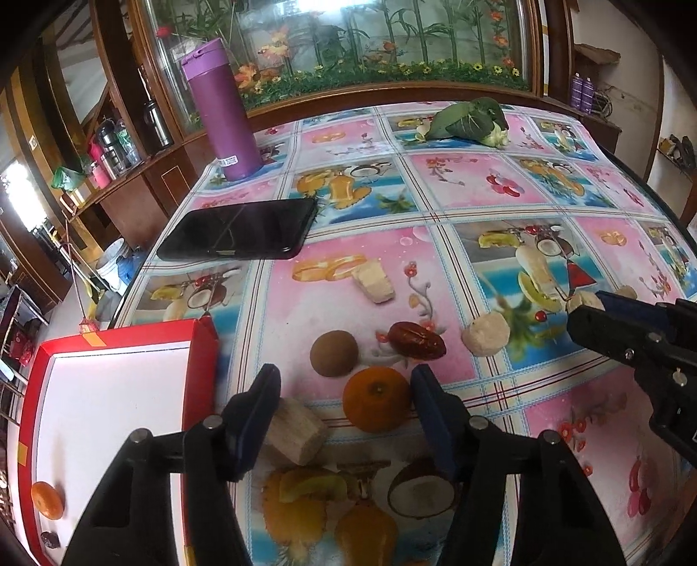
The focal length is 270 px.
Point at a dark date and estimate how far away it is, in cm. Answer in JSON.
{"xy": [410, 338], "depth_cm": 13.3}
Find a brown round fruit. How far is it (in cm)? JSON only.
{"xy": [335, 350], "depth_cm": 13.2}
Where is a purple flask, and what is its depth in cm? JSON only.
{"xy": [221, 87], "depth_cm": 23.6}
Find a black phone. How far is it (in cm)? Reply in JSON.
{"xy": [265, 228], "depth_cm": 22.1}
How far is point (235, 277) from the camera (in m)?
0.205
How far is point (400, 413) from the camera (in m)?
0.107
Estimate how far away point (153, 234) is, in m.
1.190
